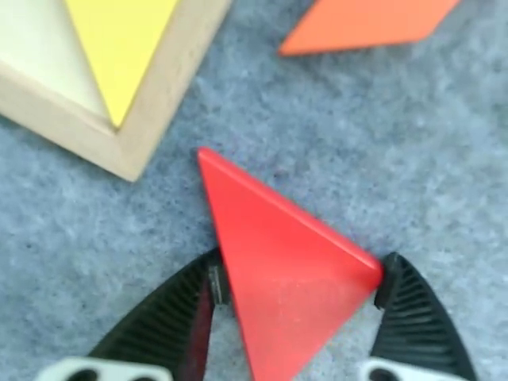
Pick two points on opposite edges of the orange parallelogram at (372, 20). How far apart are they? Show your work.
True size ≈ 3.6 cm
Endpoints: (292, 29), (448, 12)
Size in pixels = √((448 - 292)² + (29 - 12)²) = 157 px
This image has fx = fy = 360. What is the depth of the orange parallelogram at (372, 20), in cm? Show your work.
Distance from the camera = focal length × true size / size in pixels = 360 × 3.6 / 157 = 8.3 cm
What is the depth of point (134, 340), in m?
0.08
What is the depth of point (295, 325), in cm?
11.2
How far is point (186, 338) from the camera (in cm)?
8.3
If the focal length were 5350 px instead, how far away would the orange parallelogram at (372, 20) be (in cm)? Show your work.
Distance from the camera = focal length × true size / size in pixels = 5350 × 3.6 / 157 = 122.7 cm
